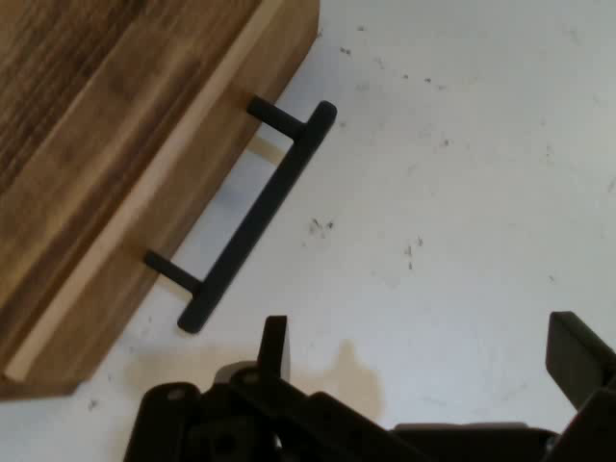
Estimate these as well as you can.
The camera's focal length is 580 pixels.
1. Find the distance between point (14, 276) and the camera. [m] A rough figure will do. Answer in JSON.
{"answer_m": 0.30}
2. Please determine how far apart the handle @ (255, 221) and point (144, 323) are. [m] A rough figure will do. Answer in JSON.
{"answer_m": 0.12}
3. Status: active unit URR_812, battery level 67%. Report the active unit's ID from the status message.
The active unit's ID is URR_812.
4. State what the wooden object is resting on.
The wooden object is resting on a white surface.
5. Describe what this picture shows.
A brown wooden object with a black bar handle sits on a scuffed white surface, with the dark parts of a gripper visible along the bottom edge.
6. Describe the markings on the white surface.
Small dark scuffs and specks
